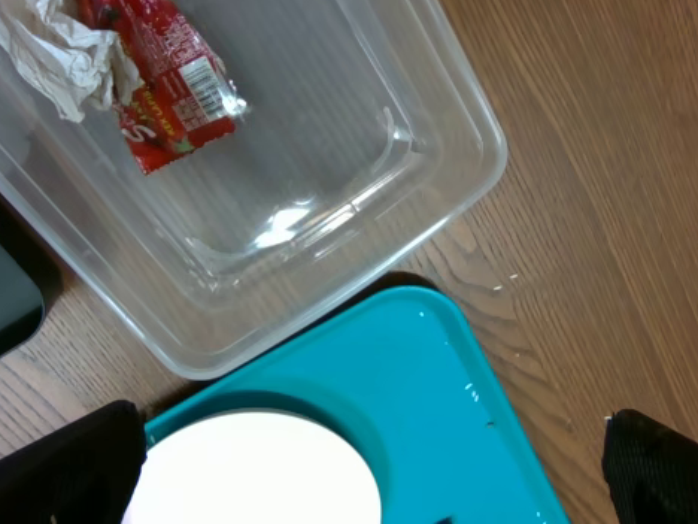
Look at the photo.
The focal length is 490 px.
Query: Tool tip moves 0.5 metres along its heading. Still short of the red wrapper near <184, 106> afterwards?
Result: no
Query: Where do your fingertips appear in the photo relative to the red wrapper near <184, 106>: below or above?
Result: below
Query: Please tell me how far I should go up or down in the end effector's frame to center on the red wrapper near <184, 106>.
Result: 0.030 metres up
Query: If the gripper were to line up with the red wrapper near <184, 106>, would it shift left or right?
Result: left
